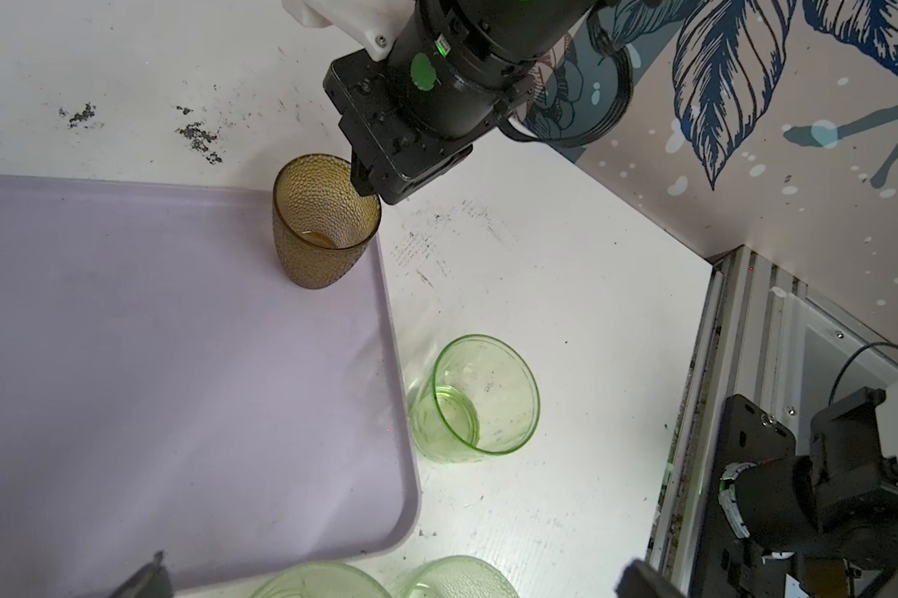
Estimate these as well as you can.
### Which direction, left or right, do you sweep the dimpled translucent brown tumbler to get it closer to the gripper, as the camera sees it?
right

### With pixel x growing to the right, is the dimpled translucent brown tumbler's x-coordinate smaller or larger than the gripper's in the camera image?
smaller

